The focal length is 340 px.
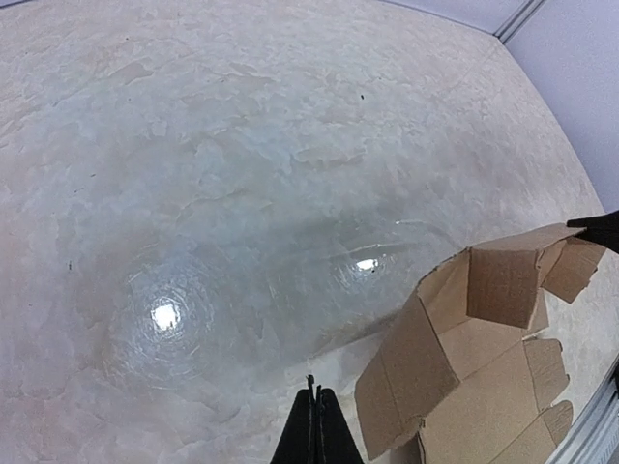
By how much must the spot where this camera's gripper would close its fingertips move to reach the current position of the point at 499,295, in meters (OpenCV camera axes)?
(0.098, -0.018, 0.064)

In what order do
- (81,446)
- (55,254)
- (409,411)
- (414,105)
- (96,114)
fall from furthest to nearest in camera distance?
1. (414,105)
2. (96,114)
3. (55,254)
4. (81,446)
5. (409,411)

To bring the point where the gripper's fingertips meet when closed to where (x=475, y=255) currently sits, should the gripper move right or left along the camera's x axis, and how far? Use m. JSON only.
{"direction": "right", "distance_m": 0.089}

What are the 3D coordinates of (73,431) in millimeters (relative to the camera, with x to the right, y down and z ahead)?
(-151, 127, 155)

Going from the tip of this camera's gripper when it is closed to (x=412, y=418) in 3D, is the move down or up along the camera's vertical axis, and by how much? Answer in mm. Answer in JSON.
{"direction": "down", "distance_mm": 30}

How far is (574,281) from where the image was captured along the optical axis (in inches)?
8.73

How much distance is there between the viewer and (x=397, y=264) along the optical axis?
28.5 cm

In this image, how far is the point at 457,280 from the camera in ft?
0.55

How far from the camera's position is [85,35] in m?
0.27

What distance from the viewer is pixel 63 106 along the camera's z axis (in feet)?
0.77

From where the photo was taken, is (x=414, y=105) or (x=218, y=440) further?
(x=414, y=105)

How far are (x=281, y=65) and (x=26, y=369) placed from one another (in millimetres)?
358

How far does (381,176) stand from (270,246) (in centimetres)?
13.3

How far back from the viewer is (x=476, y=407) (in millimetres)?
240

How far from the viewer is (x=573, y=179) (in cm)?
49.8

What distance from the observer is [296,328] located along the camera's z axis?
0.23m

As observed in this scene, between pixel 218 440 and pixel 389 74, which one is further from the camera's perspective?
pixel 389 74

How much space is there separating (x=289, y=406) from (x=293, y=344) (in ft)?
0.14

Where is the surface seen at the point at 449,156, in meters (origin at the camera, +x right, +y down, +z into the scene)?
(0.161, -0.089, 0.369)

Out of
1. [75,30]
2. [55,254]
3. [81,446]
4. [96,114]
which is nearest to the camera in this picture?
[81,446]

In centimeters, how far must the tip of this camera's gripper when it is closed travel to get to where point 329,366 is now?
14.5

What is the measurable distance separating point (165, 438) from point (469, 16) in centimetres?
89.4

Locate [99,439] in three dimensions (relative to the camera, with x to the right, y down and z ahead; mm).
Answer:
(-134, 131, 159)

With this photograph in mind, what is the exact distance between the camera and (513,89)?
54.0 cm

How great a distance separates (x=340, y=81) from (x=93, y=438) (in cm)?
39.7

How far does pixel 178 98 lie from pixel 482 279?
0.28m

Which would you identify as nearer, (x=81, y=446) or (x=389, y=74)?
(x=81, y=446)
